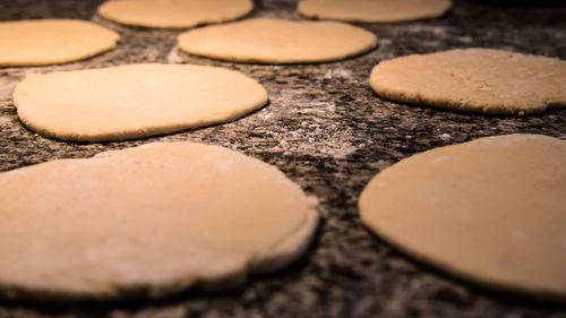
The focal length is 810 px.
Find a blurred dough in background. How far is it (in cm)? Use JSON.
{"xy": [279, 41], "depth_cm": 52.0}
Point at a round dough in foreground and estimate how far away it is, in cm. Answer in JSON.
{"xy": [134, 101], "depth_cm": 42.6}
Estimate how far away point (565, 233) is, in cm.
32.3
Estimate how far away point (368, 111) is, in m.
0.433
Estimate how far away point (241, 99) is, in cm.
43.1
